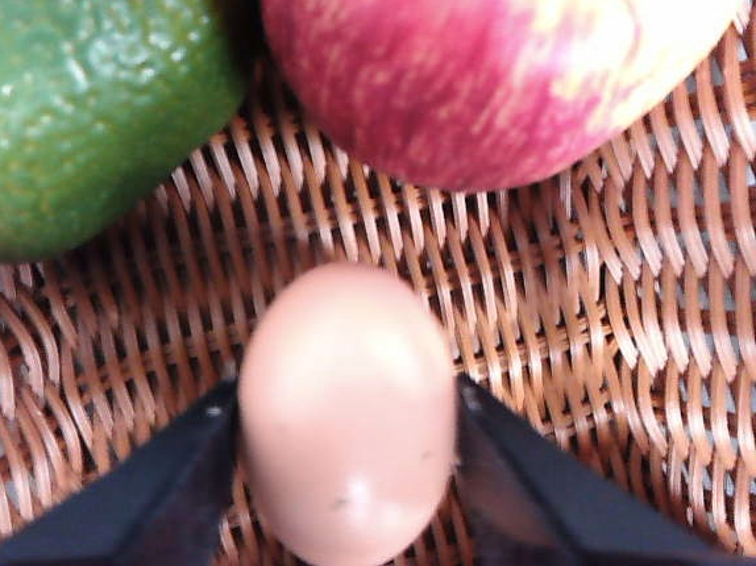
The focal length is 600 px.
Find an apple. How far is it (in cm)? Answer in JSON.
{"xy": [493, 45], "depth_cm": 6.8}
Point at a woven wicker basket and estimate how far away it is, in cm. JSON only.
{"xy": [599, 329], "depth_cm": 14.0}
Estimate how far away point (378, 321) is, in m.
0.103
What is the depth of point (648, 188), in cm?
12.6
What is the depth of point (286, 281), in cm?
13.9
